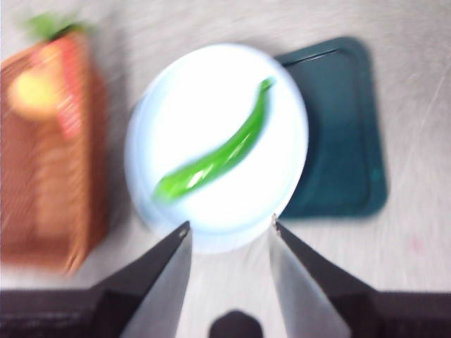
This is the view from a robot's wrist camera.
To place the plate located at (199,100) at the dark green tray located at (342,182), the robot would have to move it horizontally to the right in the image.
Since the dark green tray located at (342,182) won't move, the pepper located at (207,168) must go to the right in the image to meet it.
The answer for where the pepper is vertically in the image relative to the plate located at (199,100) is down.
